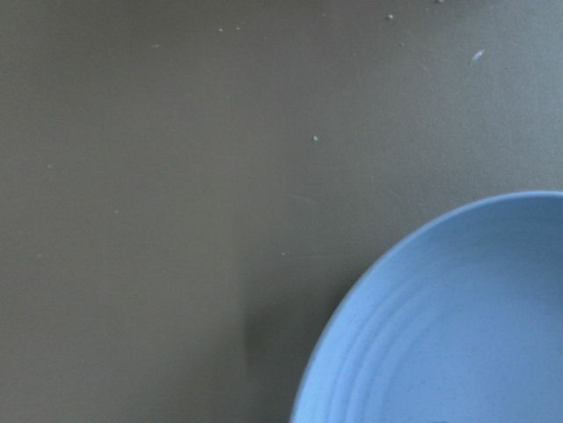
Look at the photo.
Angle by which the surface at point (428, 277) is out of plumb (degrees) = 66
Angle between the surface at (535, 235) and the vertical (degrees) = 54
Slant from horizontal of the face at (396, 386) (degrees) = 6
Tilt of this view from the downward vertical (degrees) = 9
